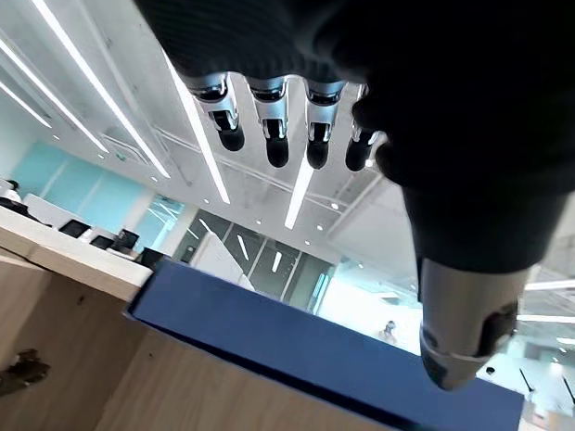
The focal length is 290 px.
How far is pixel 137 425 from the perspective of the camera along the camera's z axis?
412 mm

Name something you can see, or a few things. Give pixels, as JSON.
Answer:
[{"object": "folder", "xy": [299, 350]}]

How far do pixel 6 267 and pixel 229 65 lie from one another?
0.211 metres

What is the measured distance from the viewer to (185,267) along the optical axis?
17.3cm

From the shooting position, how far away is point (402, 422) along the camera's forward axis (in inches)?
6.15

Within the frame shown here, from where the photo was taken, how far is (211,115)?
141 millimetres

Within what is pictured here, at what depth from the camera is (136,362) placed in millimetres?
436

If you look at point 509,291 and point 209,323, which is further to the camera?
point 209,323

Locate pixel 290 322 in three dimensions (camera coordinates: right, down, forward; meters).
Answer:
(0.002, 0.063, 0.165)

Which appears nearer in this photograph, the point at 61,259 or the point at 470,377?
the point at 470,377

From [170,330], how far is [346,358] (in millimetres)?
101

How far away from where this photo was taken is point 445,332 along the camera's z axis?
74 millimetres

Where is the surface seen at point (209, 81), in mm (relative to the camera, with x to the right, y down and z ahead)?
(-24, -41, 92)

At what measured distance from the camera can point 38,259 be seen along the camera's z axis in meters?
0.225

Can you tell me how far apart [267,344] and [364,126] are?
133 mm

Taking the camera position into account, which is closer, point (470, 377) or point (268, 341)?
point (470, 377)

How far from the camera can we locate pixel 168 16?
6.7 centimetres

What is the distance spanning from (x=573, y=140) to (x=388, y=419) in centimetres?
16.5
